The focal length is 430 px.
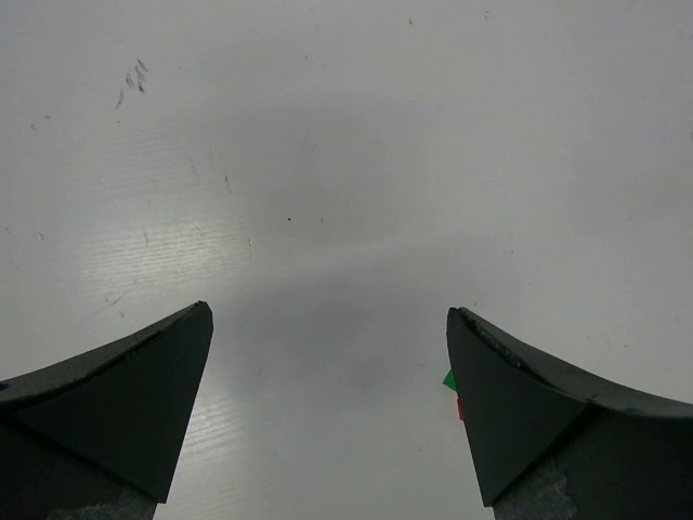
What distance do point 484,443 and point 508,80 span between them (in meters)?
0.397

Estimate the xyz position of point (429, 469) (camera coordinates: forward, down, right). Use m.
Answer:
(0.384, 0.188, 0.077)

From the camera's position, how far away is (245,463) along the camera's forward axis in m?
0.345

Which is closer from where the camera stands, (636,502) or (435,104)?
(636,502)

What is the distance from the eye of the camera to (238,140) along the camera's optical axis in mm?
350

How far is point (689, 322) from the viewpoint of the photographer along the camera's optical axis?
0.462 m

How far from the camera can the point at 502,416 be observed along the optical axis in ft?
0.323

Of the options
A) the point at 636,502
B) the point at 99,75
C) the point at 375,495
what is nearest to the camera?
the point at 636,502

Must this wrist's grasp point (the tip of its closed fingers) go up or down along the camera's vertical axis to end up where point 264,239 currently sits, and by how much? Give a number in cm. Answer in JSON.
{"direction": "up", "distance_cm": 3.7}

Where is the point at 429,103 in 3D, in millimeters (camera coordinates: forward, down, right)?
(392, -148, 78)

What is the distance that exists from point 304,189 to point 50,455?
307 millimetres

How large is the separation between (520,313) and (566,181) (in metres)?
0.144

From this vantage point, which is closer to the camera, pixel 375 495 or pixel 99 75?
pixel 99 75

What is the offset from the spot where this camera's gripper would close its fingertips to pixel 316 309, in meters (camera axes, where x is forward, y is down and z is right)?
(0.213, 0.022, -0.018)

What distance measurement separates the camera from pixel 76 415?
0.252 ft

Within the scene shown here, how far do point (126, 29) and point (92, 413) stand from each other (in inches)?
13.79

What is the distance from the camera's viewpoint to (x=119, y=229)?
1.071 ft

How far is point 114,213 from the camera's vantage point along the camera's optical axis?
0.326m

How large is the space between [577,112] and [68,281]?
19.41 inches

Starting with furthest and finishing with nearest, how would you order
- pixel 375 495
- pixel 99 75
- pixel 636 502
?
pixel 375 495 > pixel 99 75 > pixel 636 502

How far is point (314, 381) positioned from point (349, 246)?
0.392 ft

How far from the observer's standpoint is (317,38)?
1.207ft

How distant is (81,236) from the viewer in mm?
320

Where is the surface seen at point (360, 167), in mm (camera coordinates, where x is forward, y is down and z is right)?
(374, -84, 13)

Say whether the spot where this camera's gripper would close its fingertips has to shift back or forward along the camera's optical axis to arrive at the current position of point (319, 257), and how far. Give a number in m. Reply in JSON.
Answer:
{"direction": "forward", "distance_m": 0.215}

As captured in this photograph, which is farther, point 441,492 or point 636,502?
point 441,492

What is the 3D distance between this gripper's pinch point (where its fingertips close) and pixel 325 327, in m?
0.218
